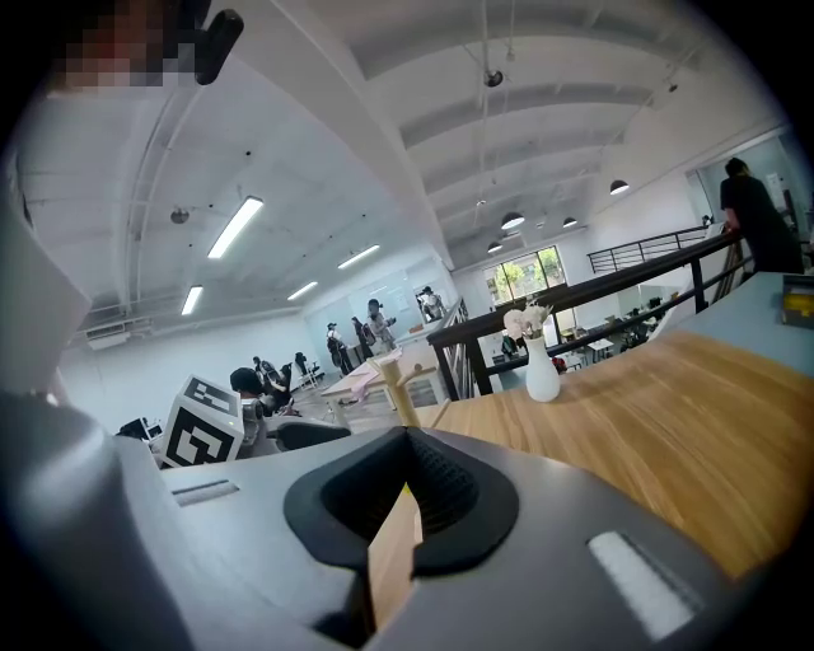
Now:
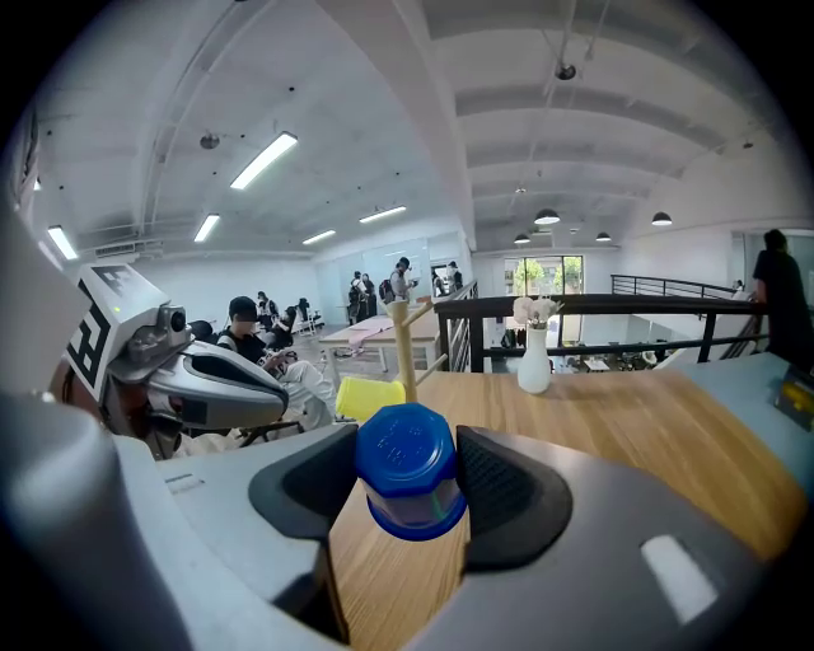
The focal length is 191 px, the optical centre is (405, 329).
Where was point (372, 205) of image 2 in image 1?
[346, 250]
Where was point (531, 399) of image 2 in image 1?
[546, 409]
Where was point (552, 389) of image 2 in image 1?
[565, 392]
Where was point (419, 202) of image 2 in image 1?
[390, 237]
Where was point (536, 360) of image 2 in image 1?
[541, 368]
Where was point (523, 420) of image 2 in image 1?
[543, 432]
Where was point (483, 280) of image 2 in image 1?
[469, 295]
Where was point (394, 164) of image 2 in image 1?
[359, 207]
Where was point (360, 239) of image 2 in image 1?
[342, 284]
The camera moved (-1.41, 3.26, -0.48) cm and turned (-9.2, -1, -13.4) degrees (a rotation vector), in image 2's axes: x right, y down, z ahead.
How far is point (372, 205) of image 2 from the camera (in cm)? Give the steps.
Match in image 1: (346, 250)
Lens distortion: too large to triangulate
Depth by eye ≈ 482.6 cm
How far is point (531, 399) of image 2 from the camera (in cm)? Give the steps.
Match in image 1: (546, 409)
Lens distortion: too large to triangulate
Depth by eye ≈ 49.1 cm
